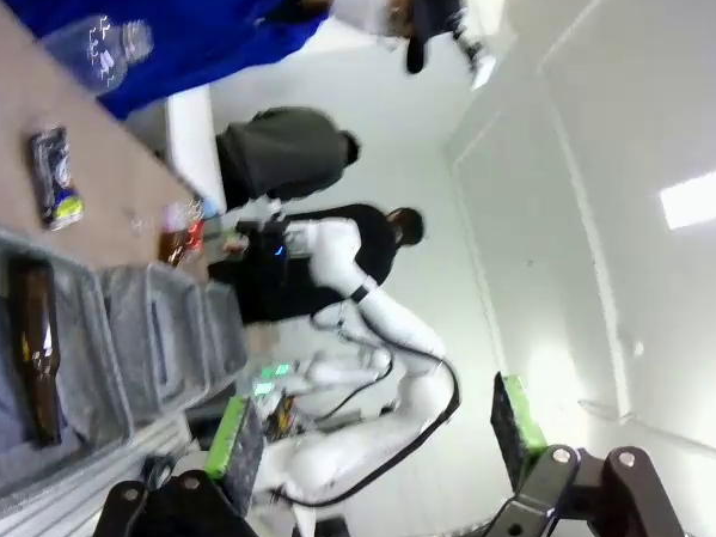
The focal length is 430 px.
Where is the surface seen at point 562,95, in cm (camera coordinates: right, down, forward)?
(115.2, -98.6, 213.3)

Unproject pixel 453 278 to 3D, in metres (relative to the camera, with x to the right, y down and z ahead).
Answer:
(0.924, 0.090, 4.123)

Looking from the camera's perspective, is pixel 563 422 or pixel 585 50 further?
pixel 563 422

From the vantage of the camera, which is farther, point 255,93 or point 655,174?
point 255,93

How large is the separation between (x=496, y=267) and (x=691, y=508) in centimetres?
257.4

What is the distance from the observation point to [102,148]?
0.669 m

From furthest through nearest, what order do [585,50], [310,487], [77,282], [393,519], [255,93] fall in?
[393,519], [255,93], [585,50], [310,487], [77,282]

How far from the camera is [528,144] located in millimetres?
2667

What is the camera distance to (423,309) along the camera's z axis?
412.4 cm

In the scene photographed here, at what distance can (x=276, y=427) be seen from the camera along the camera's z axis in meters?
2.399

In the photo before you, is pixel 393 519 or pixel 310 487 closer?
pixel 310 487

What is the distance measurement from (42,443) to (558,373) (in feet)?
10.570

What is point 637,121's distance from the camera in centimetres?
162.8

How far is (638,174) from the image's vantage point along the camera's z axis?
1.725m

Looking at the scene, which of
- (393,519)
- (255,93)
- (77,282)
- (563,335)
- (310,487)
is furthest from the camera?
(393,519)

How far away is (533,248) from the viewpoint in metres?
2.977

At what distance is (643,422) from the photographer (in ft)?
6.489

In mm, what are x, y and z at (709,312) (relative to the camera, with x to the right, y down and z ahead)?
(1518, 179, 1426)

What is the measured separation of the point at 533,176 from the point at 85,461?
2.922 meters

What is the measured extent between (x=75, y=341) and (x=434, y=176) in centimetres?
401.7

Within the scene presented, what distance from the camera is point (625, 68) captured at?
1572mm

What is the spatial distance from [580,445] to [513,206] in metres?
1.874

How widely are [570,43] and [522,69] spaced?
571 mm
